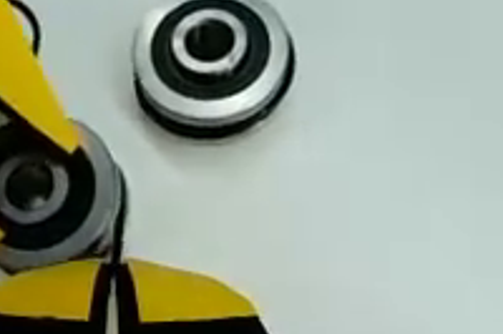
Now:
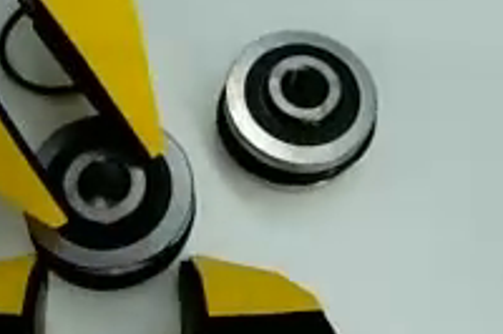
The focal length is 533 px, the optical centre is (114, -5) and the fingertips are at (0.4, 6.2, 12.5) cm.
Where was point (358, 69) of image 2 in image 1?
[263, 9]
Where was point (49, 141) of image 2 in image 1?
out of view
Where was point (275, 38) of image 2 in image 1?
out of view
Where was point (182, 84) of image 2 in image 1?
[95, 62]
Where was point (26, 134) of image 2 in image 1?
out of view
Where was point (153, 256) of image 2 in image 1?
[93, 242]
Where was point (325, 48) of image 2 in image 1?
out of view
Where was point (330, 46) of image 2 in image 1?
out of view
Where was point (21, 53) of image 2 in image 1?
out of view
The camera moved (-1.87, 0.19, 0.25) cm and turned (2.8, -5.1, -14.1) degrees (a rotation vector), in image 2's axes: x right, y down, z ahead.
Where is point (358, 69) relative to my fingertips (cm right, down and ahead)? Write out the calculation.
Match in image 1: (263, 9)
Lens distortion: too large to triangulate
Depth ≈ 13.5 cm
Right of the camera ≈ 6.7 cm
Down from the camera ≈ 2.0 cm
Offset = (right, down, depth) - fingertips = (6.7, 2.0, 13.5) - (0.4, 6.2, 12.5) = (6.3, -4.2, 1.0) cm
Would the fingertips close on that exact spot? no
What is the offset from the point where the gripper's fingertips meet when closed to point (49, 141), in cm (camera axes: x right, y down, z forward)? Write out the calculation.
Match in image 1: out of view, so can't triangulate
Depth ≈ 13.3 cm
Right of the camera ≈ -1.7 cm
Down from the camera ≈ 3.8 cm
Offset = (right, down, depth) - fingertips = (-1.7, 3.8, 13.3) - (0.4, 6.2, 12.5) = (-2.1, -2.4, 0.8) cm
Would the fingertips close on that exact spot? no
